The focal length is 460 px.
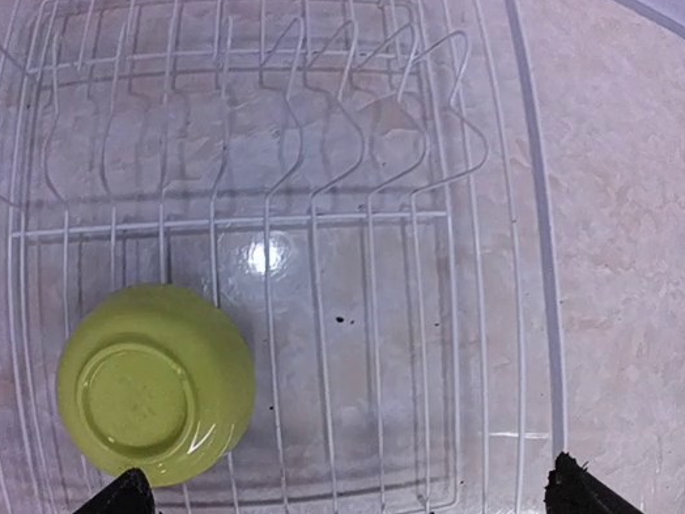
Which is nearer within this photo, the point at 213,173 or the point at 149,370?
the point at 149,370

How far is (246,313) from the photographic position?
0.28 m

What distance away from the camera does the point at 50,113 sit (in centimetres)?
26.5

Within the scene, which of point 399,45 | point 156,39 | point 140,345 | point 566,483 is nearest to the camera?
point 566,483

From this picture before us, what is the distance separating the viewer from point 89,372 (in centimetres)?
18.7

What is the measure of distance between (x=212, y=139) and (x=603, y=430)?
0.37 meters

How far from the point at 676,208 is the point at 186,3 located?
0.45 m

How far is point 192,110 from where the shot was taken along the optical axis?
28.3 cm

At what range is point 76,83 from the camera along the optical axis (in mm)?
270

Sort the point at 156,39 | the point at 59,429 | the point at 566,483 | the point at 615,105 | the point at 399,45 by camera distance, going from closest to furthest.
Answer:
1. the point at 566,483
2. the point at 59,429
3. the point at 156,39
4. the point at 399,45
5. the point at 615,105

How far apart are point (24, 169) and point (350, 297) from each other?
0.784 feet

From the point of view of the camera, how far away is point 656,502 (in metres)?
0.32

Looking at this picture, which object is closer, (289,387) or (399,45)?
(289,387)

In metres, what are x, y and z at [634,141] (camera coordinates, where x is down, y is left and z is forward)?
(-0.105, -0.261, 0.349)

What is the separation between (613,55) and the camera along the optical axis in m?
0.36

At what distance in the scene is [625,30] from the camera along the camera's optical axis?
0.36m

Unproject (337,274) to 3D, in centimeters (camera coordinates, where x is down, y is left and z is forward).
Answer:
(1.1, 0.3, 29.0)

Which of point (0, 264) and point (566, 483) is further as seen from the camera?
point (0, 264)

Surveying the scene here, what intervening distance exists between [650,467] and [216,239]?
16.23 inches

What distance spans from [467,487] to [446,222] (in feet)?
0.61

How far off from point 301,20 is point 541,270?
0.25m

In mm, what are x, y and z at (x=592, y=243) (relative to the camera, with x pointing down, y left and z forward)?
(-11, -197, 328)

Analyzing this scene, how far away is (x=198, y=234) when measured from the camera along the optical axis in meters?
0.28
